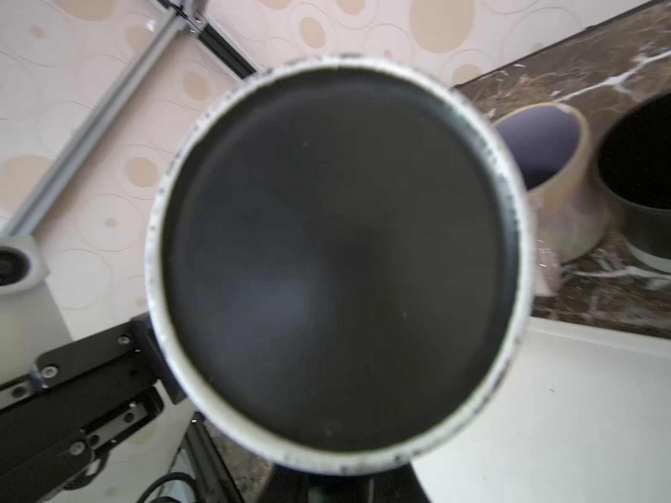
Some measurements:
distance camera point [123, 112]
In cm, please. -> About 56.6 centimeters.
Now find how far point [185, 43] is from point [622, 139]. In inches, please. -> Around 30.7 inches, point to point.
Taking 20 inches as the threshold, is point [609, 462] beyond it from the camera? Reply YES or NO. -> NO
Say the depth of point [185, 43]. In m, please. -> The depth is 0.631 meters.
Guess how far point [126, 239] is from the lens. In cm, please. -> About 57.8 centimeters.
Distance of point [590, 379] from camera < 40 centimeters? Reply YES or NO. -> YES
